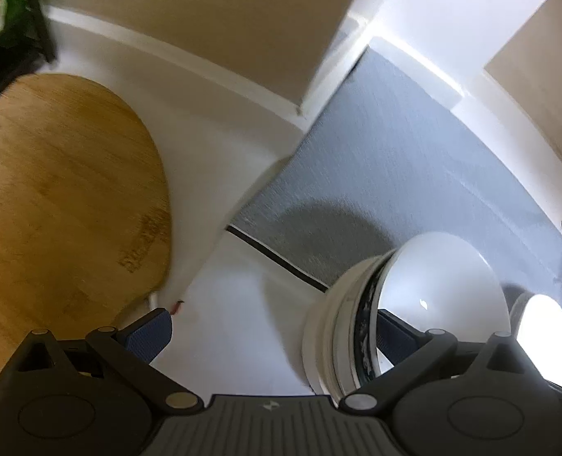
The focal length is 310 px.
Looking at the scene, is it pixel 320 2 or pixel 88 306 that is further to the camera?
pixel 88 306

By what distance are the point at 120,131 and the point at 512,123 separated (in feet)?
1.91

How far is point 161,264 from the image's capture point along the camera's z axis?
0.620 feet

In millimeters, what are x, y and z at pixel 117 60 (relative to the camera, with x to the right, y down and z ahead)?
(-150, -157, 224)

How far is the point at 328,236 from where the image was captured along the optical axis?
240 millimetres

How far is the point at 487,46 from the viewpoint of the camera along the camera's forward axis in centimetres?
25.4

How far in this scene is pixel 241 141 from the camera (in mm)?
248

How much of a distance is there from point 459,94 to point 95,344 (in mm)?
435

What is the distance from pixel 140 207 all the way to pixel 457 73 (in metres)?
0.39

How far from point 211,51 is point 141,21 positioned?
0.243ft

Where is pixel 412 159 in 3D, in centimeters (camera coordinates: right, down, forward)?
(13.9, -7.3, 29.9)

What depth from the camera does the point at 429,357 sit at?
75 millimetres

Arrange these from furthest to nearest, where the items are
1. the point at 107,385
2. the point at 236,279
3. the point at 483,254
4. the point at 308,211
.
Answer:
the point at 483,254
the point at 308,211
the point at 236,279
the point at 107,385

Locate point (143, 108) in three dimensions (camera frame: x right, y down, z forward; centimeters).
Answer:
(-12.1, -10.7, 23.8)

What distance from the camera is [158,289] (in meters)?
0.19

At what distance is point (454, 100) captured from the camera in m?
0.33

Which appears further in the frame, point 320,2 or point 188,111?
point 188,111

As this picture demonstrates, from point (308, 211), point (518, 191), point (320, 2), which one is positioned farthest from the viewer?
point (518, 191)

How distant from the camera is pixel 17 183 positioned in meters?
0.17

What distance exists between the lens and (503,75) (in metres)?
0.36

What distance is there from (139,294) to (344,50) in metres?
0.29

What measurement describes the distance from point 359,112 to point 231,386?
0.907ft

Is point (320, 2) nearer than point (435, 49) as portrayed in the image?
Yes
